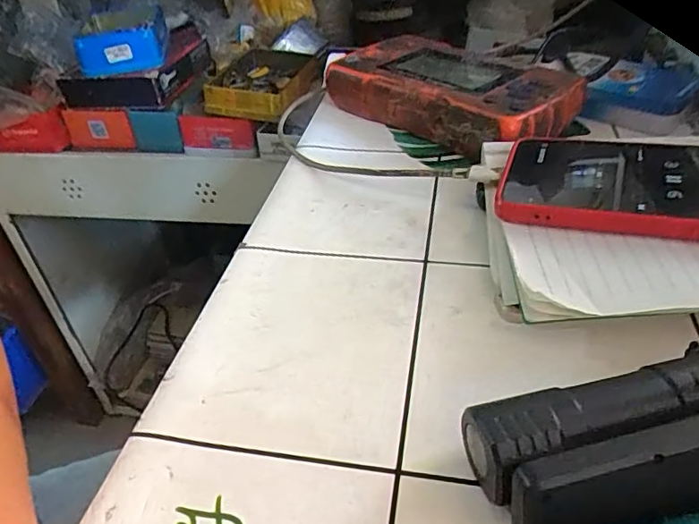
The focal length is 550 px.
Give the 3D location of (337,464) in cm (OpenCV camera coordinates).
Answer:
(-0.4, 7.3, 19.8)

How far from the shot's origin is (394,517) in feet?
0.597

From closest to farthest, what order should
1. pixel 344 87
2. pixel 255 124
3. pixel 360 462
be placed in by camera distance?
1. pixel 360 462
2. pixel 344 87
3. pixel 255 124

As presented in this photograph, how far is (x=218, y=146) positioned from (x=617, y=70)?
47.2cm

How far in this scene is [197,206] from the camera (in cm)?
74.8

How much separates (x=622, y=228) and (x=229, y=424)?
195 millimetres

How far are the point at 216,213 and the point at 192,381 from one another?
54.3 cm

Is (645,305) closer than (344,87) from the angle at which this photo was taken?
Yes

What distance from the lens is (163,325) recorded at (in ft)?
3.322

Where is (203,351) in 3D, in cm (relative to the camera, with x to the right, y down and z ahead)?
(-6.4, 4.0, 24.2)

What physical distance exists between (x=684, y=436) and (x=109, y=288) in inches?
42.86

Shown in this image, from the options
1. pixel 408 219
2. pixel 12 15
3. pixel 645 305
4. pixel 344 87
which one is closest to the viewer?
pixel 645 305

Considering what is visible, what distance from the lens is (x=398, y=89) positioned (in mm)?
394

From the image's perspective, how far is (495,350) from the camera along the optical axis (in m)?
0.238

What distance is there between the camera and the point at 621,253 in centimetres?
24.9

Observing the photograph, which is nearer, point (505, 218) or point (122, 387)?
point (505, 218)

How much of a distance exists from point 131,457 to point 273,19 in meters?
0.764

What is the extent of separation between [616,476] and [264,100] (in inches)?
22.44

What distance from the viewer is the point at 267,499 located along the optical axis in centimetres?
19.0

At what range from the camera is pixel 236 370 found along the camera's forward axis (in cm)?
23.4

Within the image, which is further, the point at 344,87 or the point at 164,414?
the point at 344,87

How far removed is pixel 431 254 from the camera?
29.1 centimetres

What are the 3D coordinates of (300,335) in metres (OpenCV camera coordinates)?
(-0.022, 0.034, 0.249)
